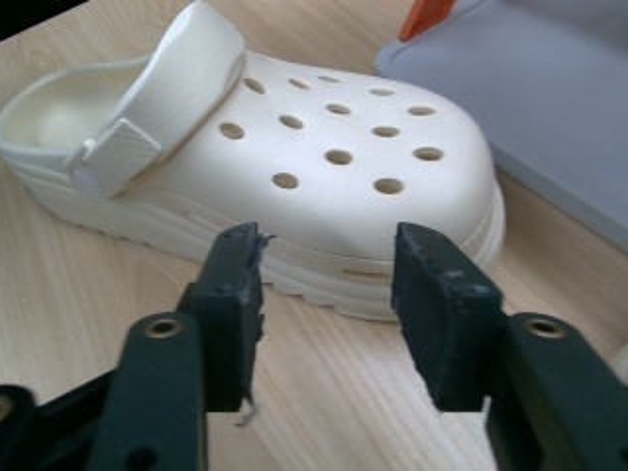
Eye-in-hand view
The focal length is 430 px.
Input: camera to point column 615, row 128 distance pls
(Unit: metres) Digits only.
Output: 0.22
Input: Which is nearer to us in this shot, point column 146, row 283 or point column 344, row 214?
Output: point column 344, row 214
Input: From where the camera stands, is point column 462, row 271 or point column 313, row 442 closer?
Output: point column 462, row 271
Input: What is the distance between the camera and point column 146, row 191? (Unit: metres) Digits only.
Output: 0.19
